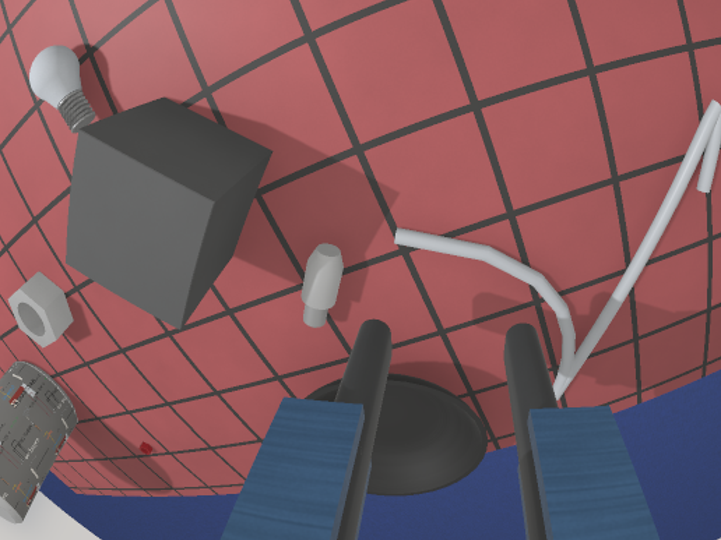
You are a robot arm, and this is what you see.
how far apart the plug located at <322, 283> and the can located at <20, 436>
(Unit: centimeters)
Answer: 26.4cm
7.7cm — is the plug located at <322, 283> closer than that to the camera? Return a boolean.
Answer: false
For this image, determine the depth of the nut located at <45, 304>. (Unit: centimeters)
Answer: 20.9cm
